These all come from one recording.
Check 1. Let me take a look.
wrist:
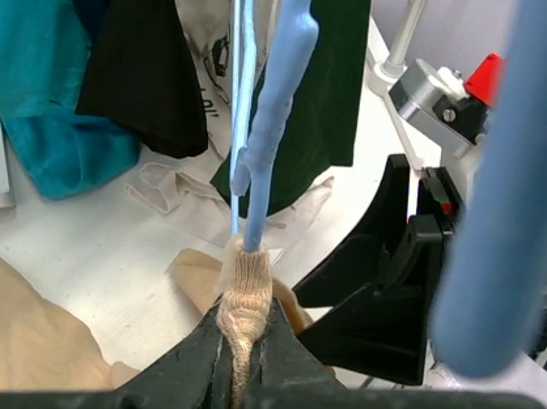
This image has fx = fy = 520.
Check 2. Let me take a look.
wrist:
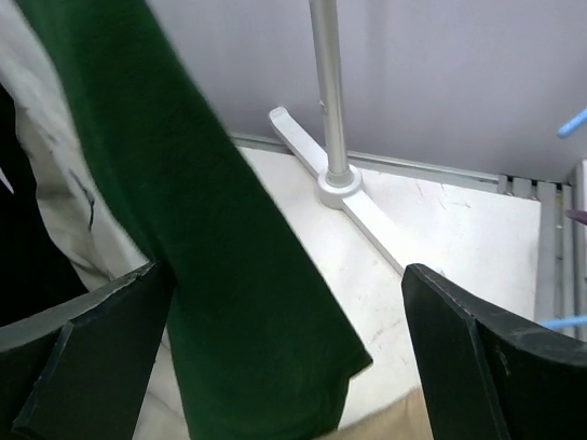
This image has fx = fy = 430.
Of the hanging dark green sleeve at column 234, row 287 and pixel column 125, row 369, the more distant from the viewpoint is the hanging dark green sleeve at column 234, row 287.
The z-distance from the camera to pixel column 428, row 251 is 480 millimetres.
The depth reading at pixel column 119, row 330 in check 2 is 112 millimetres.
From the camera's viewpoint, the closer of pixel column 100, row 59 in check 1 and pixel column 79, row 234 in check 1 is pixel column 100, row 59 in check 1.
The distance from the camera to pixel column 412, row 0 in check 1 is 678 millimetres.
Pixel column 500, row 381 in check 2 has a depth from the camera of 76 millimetres.
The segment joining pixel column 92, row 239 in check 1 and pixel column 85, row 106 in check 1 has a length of 177 millimetres.
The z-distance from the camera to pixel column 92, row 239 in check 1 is 535 millimetres.
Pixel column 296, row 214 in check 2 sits 541 millimetres from the camera.
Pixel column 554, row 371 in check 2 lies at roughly 60 millimetres from the camera.
